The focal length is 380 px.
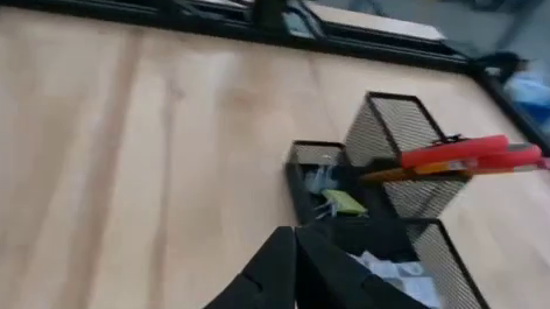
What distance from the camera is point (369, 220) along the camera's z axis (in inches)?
12.17

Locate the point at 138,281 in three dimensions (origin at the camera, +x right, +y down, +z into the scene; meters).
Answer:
(-0.095, 0.088, 0.252)

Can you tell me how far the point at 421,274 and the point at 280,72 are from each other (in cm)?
29.2

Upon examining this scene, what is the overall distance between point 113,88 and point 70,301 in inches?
8.99

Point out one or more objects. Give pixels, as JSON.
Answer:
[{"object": "organizer", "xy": [390, 128]}]

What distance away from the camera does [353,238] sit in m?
0.311

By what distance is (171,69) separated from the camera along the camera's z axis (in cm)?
43.6

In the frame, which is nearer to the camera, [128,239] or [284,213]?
[128,239]

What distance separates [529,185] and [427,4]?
3369 mm

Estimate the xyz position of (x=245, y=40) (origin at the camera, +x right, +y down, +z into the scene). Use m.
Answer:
(-0.041, -0.155, 0.525)

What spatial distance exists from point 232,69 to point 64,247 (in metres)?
0.287

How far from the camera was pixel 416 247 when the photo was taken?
337mm

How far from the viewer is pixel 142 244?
0.273 m

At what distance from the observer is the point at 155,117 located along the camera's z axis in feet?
1.222

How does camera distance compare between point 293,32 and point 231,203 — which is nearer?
point 231,203

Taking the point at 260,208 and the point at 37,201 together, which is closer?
the point at 37,201

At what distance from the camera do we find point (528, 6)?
104.80 inches

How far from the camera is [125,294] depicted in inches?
9.59
